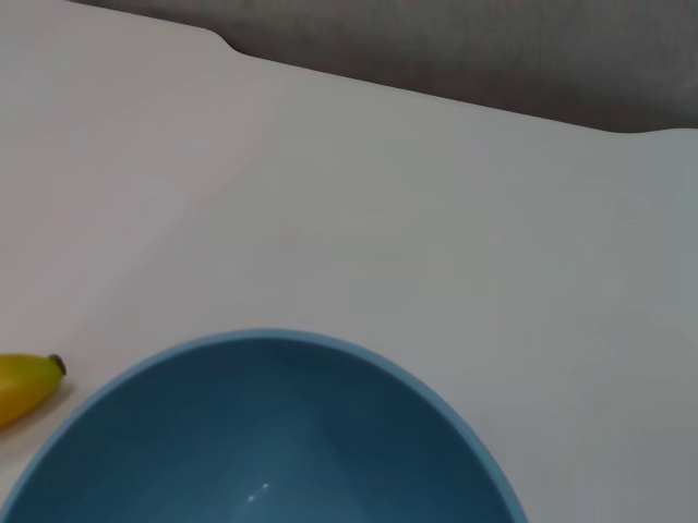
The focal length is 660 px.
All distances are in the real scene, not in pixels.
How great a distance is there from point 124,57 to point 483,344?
1.295ft

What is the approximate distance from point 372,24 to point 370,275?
238 millimetres

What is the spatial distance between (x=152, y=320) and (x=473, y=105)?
28.8cm

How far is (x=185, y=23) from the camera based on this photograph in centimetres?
60.2

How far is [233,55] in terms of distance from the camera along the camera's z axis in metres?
0.555

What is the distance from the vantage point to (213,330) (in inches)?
14.48

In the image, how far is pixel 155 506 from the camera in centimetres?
25.3

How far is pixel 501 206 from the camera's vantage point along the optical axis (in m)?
0.423

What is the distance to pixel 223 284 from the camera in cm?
38.8

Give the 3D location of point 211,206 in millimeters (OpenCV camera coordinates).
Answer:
(-95, -37, 432)

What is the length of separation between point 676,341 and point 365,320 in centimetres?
16.6

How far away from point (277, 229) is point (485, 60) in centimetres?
22.0

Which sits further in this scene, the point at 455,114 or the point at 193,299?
the point at 455,114

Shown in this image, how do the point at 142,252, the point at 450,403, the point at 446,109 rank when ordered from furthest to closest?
the point at 446,109
the point at 142,252
the point at 450,403

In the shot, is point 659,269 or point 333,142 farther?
point 333,142

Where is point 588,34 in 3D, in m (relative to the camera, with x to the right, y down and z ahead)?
(0.160, -0.158, 0.459)

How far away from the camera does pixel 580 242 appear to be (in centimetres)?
40.1

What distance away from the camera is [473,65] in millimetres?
515

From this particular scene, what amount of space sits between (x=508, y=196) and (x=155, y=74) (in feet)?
0.994

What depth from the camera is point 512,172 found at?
44.3 cm

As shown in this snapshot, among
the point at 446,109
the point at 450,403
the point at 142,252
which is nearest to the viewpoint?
the point at 450,403

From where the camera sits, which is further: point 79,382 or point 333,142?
point 333,142

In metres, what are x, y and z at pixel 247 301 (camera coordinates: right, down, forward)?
(-0.063, 0.022, 0.379)
